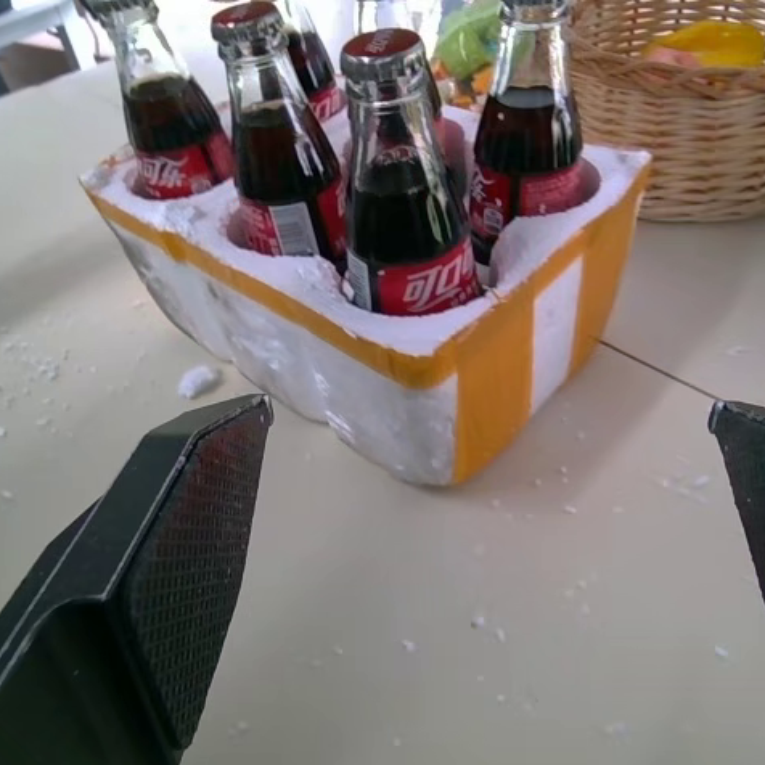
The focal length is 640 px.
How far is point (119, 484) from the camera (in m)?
0.069
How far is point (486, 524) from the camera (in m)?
0.275
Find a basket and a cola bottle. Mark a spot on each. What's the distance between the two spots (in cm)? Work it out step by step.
Basket: pixel (740, 140), depth ≈ 36.6 cm
Cola bottle: pixel (286, 164), depth ≈ 26.0 cm
Gap in the image plane ≈ 25.1 cm
Depth gap = 36.6 − 26.0 = 10.6 cm
Total distance = √(gap in the image plane² + depth gap²) = √(25.1² + 10.6²) = 27.2 cm
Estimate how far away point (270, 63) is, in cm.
24.4
